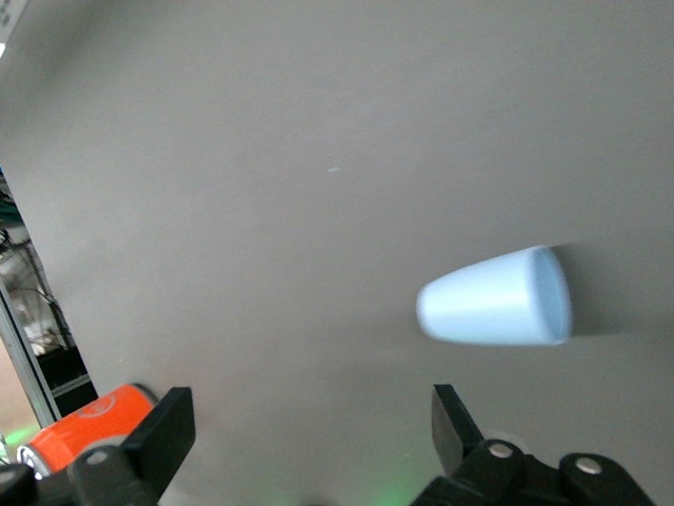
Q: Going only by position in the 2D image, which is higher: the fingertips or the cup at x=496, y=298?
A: The cup at x=496, y=298.
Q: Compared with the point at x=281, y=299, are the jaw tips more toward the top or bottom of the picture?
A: Bottom.
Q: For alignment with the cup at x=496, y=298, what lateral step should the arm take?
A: 12.9 cm to the right.
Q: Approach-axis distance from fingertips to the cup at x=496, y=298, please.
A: 14.9 cm.
